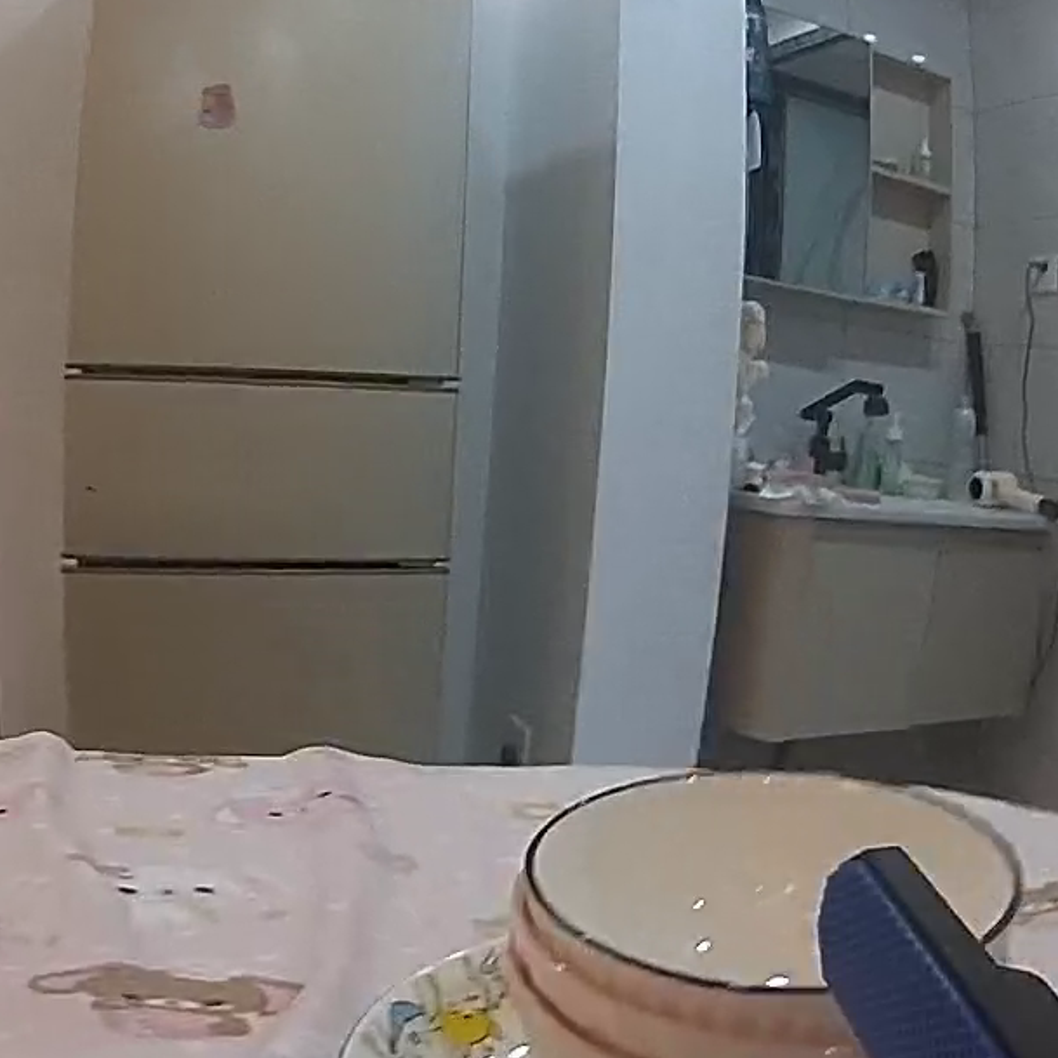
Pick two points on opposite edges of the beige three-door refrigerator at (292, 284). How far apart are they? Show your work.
True span ~ 50.9 cm
Edge pixels: (74, 275), (459, 292)
Span in pixels = sqrt((459 - 74)**2 + (292 - 275)**2) = 385 px
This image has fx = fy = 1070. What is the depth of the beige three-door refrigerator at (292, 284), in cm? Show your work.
Depth = focal length * true span / span in pixels = 1070 * 50.9 / 385 = 141.5 cm
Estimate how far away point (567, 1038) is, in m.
0.198
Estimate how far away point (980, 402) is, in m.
2.239
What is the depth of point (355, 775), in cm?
58.9
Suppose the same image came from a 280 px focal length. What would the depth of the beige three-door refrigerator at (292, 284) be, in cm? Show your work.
Depth = focal length * true span / span in pixels = 280 * 50.9 / 385 = 37.0 cm
